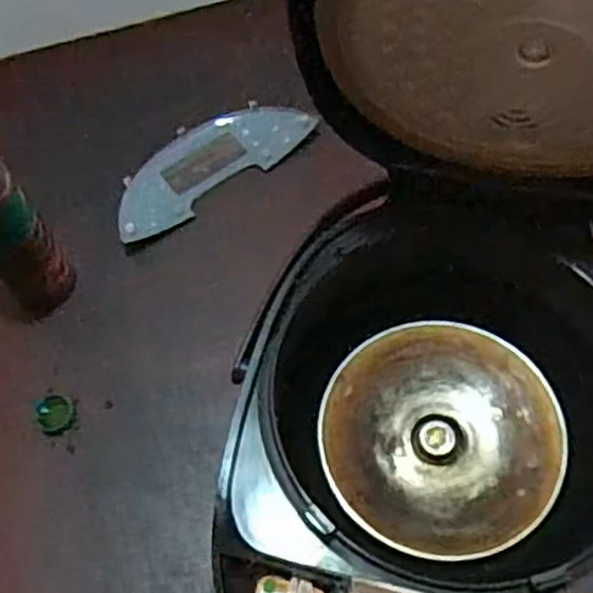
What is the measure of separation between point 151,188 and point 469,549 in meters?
0.44

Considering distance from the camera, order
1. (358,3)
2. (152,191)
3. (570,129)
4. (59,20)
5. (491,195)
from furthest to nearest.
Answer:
(59,20) > (152,191) > (491,195) > (570,129) > (358,3)

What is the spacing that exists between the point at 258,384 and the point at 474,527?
190 millimetres

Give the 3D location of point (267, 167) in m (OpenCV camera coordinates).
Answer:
(-0.029, -0.128, 0.755)

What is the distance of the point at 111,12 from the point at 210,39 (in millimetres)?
578

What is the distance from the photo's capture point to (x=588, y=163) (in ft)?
1.56

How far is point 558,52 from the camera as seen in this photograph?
0.41 m

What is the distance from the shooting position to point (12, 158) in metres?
0.78

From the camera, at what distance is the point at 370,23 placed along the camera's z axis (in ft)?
1.36

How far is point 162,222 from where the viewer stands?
73.3 cm

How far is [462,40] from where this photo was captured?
0.42 metres

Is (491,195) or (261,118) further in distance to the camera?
(261,118)

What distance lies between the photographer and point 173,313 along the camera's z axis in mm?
697

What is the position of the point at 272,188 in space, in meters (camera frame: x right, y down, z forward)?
(-0.024, -0.107, 0.749)

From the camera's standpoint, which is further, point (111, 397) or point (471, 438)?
point (111, 397)

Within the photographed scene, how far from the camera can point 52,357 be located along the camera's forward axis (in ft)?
2.19

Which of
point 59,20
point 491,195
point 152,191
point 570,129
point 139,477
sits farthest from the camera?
point 59,20

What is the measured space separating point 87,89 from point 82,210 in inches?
5.26

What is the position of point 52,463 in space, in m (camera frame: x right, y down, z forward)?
(-0.201, 0.137, 0.625)

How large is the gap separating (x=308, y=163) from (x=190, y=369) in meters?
0.24

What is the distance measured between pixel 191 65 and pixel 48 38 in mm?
612

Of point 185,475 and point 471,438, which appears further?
point 185,475

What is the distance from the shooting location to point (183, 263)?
2.363 feet
